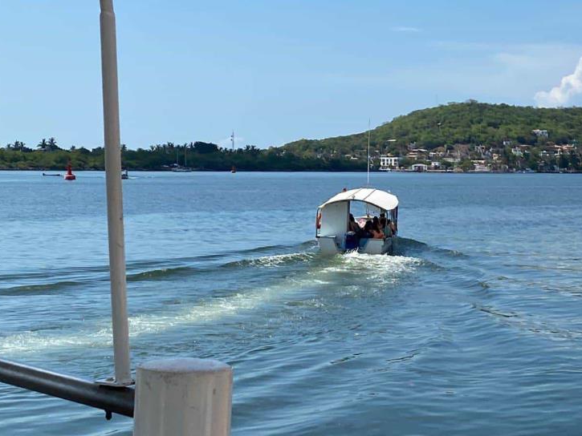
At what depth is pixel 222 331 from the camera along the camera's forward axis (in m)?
19.5

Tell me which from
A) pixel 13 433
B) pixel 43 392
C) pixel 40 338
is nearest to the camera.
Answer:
pixel 43 392

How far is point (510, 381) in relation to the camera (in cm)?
1528

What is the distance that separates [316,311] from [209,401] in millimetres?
18971

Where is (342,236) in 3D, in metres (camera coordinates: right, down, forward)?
(1.89, 0.69, 35.09)

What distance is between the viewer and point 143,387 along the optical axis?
11.7ft

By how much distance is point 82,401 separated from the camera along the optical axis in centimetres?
401

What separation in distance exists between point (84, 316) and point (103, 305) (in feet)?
6.31

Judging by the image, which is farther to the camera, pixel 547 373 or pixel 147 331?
pixel 147 331

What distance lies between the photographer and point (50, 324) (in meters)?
20.2

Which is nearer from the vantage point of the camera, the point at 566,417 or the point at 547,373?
the point at 566,417

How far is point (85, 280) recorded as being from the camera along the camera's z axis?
96.6 feet

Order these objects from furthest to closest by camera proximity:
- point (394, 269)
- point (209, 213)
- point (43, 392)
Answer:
1. point (209, 213)
2. point (394, 269)
3. point (43, 392)

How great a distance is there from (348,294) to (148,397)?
21.9 meters

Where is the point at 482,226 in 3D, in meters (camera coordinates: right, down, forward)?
(12.51, 0.55, 61.95)

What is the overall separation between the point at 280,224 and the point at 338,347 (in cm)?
4562

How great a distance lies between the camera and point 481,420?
13.1 meters

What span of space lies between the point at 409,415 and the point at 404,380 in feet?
6.54

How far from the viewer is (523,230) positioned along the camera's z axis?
57718mm

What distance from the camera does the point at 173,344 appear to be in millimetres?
17960

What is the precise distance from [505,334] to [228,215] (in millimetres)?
54279

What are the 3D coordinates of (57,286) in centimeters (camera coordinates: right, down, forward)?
(-667, 196, 2750)

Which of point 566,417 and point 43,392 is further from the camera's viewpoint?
point 566,417
